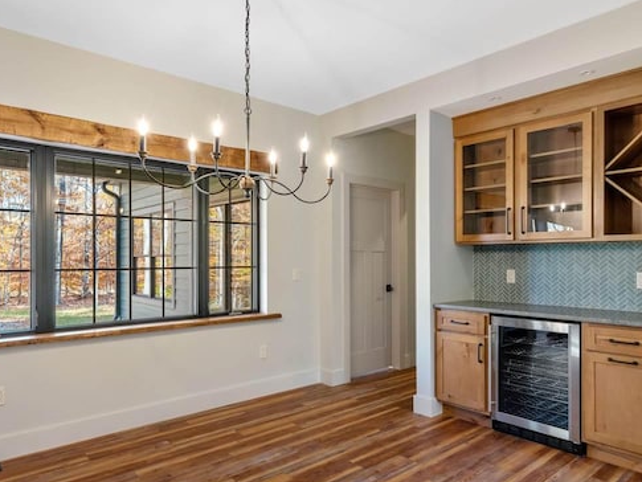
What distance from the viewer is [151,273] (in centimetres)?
379

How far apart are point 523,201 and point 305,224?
2.00 meters

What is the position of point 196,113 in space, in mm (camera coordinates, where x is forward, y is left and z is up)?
(3916, 1038, 1061)

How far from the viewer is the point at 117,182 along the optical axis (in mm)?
3635

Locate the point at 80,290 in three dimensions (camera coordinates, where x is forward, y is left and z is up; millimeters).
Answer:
(3417, 1778, -367)

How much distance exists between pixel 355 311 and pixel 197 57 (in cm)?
294

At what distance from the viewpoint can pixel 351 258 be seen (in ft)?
16.5

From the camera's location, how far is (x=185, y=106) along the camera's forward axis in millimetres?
3857

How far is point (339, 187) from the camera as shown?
4.82 m

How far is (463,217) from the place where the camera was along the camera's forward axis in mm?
4069

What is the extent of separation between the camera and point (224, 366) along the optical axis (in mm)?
4052

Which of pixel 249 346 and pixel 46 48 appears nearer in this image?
pixel 46 48

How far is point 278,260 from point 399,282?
1.70 m

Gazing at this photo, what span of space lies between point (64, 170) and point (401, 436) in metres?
3.11

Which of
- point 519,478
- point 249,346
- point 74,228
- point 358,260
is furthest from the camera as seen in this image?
point 358,260

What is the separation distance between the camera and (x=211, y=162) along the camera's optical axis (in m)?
3.99

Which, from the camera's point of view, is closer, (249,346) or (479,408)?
(479,408)

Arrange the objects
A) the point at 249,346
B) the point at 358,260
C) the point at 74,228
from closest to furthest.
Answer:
1. the point at 74,228
2. the point at 249,346
3. the point at 358,260

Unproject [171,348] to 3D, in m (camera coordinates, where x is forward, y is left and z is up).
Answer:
(3.72, 1.20, -0.86)

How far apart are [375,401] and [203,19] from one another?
3.30 meters

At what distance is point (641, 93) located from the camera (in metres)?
3.12

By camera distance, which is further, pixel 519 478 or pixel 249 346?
pixel 249 346

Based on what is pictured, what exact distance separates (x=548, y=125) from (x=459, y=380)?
2.04m
